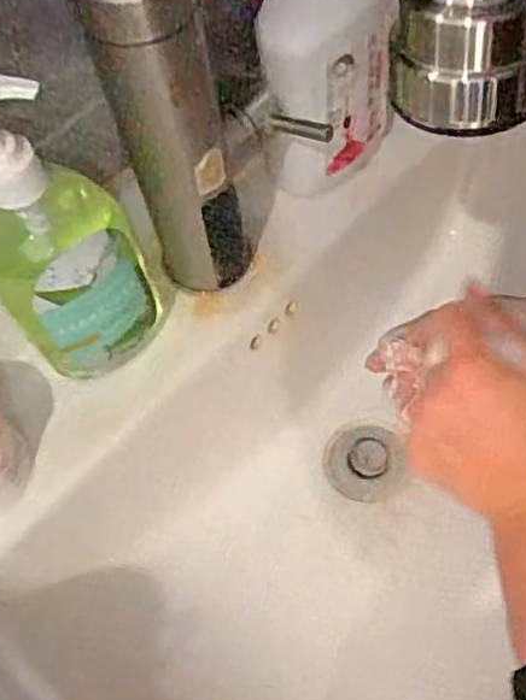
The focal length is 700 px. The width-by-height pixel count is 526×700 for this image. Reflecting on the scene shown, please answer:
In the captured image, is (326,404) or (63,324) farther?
(326,404)

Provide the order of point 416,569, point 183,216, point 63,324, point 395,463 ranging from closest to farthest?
point 63,324, point 183,216, point 416,569, point 395,463

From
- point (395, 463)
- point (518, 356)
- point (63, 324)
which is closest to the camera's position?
point (518, 356)

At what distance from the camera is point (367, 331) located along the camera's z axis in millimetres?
604

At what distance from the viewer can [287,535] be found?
1.724 feet

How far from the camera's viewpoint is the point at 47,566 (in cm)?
44.5

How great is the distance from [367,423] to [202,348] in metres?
0.165

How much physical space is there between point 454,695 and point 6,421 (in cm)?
34.4

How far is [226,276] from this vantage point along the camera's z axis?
1.625 feet

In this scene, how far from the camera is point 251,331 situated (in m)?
0.507

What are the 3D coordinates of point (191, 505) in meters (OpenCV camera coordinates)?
(-0.053, 0.117, 0.521)

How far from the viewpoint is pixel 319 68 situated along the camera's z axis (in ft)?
1.509

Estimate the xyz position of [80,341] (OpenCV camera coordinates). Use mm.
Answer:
(-106, -3, 433)

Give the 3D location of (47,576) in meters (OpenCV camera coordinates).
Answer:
(-0.135, 0.144, 0.442)

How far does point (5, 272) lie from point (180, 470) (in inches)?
8.07

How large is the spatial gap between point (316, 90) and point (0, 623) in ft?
1.249

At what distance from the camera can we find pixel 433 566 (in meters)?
0.511

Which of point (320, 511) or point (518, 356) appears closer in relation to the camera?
point (518, 356)

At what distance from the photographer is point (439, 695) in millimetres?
436

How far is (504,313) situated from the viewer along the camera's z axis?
0.338 meters

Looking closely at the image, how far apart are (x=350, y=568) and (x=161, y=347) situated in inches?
8.47

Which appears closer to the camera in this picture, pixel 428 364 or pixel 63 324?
pixel 428 364

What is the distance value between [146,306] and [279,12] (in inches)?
7.39
